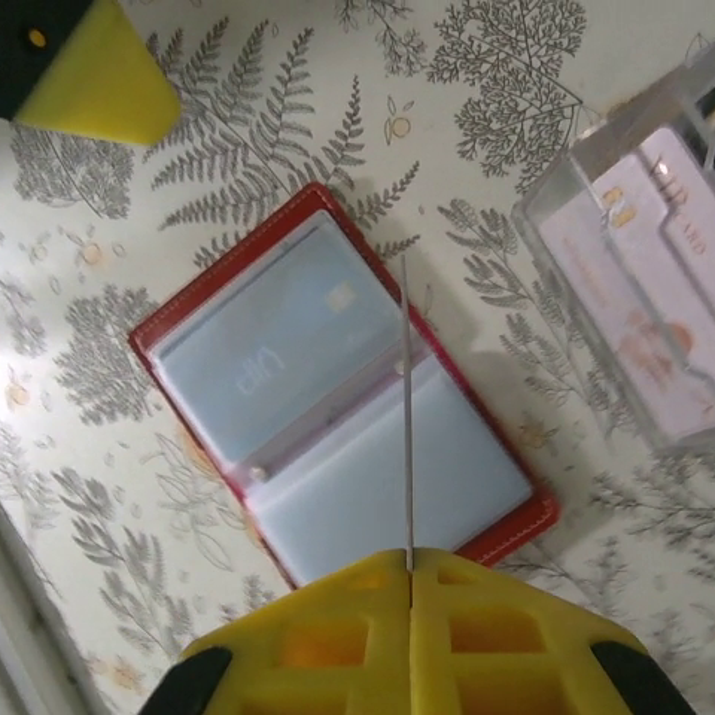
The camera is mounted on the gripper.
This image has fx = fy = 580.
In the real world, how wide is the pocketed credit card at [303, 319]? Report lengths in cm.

~5.9 cm

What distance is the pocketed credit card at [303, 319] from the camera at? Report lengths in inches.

~8.8 in

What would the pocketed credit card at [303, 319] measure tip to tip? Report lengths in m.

~0.094 m

